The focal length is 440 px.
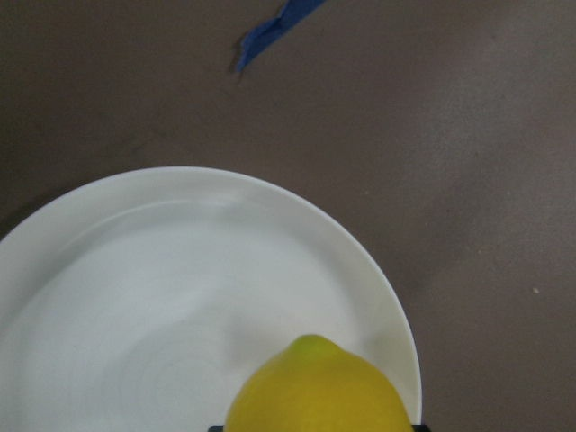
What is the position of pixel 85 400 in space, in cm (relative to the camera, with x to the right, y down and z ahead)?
(-10.3, 7.9, 18.6)

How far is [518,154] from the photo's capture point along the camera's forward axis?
0.709 feet

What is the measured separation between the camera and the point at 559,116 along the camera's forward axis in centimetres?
21.7

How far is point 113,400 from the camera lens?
188 mm

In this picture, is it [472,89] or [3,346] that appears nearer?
[3,346]

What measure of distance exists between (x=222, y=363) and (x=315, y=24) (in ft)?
0.517

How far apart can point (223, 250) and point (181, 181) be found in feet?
0.114

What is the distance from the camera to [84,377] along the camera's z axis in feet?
0.610

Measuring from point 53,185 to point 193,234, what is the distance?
0.222ft

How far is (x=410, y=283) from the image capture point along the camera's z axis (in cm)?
21.3

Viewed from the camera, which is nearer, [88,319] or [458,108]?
[88,319]

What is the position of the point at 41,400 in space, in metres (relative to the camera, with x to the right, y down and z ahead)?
(-0.120, 0.078, 0.183)

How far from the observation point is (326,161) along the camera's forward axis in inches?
8.11

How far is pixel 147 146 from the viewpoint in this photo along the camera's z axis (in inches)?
7.75

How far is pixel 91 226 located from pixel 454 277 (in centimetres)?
16.5

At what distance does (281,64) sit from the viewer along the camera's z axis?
20.0 centimetres
